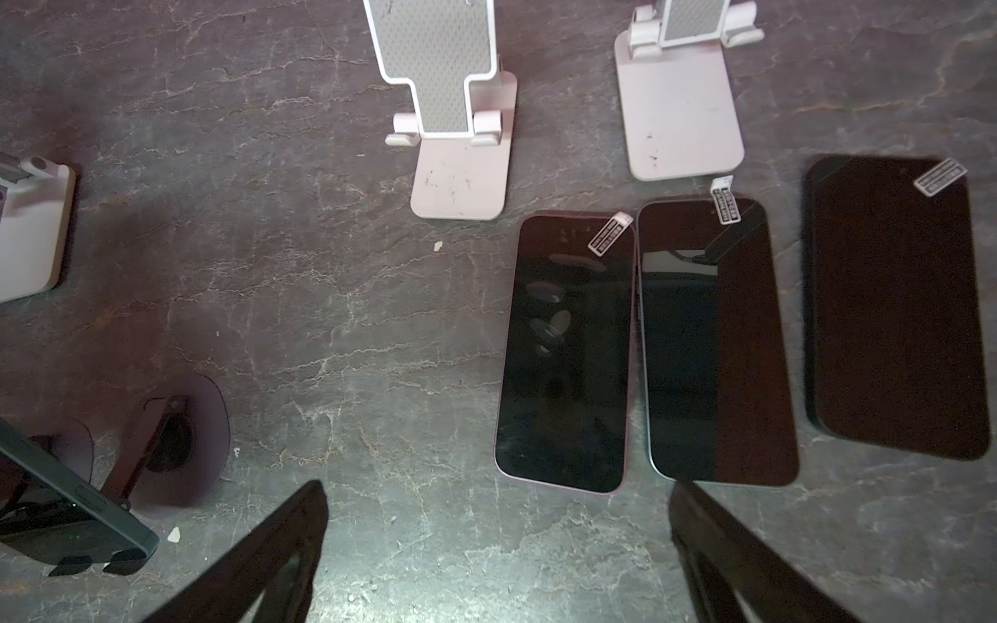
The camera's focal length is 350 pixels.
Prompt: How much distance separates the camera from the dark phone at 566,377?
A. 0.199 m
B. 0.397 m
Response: A

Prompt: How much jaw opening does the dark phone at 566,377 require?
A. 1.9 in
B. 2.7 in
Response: B

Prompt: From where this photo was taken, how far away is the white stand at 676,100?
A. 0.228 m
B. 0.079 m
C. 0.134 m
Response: A

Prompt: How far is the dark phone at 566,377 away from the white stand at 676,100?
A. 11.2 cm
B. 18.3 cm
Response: B

